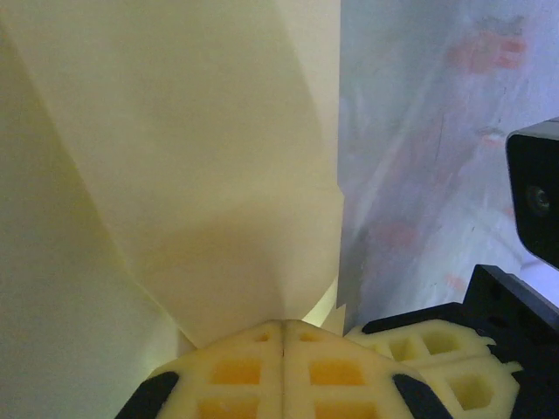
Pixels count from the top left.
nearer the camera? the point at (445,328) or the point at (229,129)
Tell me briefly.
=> The nearer one is the point at (229,129).
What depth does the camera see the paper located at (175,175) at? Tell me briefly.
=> I'd say 6 centimetres.
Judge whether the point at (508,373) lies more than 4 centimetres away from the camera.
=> Yes.
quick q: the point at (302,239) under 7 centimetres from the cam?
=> No.
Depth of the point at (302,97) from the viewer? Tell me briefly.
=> About 8 centimetres from the camera.
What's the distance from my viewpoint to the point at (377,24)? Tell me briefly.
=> Depth: 9 centimetres.
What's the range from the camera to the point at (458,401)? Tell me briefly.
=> That's 9 centimetres.
